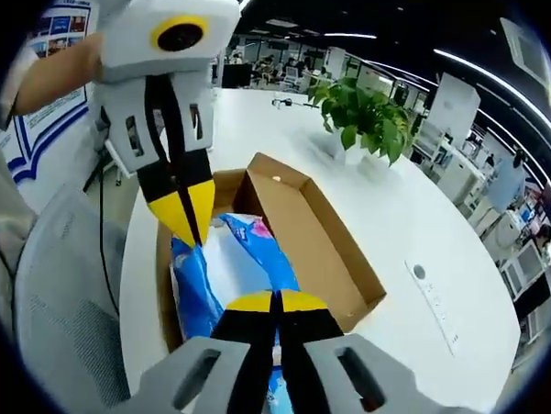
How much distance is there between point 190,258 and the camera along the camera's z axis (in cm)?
12.7

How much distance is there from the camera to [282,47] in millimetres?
4635

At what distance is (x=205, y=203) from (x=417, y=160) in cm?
363.9

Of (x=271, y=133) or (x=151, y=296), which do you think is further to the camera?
(x=271, y=133)

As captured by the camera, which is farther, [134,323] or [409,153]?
[409,153]

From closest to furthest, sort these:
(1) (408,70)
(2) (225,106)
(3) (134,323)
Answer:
(3) (134,323), (2) (225,106), (1) (408,70)

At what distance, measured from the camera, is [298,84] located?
466.3cm

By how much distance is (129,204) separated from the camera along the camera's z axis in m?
1.29

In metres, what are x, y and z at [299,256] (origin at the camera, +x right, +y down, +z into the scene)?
(0.032, 0.067, 0.253)

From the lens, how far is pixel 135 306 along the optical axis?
0.703 ft

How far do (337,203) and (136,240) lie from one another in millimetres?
465

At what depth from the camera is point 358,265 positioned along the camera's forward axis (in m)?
0.30

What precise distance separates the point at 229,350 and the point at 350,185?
1.818 feet

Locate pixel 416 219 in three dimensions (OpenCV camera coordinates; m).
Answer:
(0.436, 0.041, 0.483)

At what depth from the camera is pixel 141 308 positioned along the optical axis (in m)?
0.21

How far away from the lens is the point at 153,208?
0.10 metres

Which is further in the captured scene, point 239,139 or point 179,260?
point 239,139

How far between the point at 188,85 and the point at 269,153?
0.50 meters

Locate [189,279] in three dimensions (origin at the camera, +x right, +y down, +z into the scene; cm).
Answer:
(-5.9, 5.0, 11.7)

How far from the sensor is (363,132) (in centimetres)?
49.9

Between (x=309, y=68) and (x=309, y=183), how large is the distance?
6563 millimetres

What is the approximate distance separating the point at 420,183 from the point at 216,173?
0.82m

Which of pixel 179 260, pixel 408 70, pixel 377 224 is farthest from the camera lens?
pixel 408 70
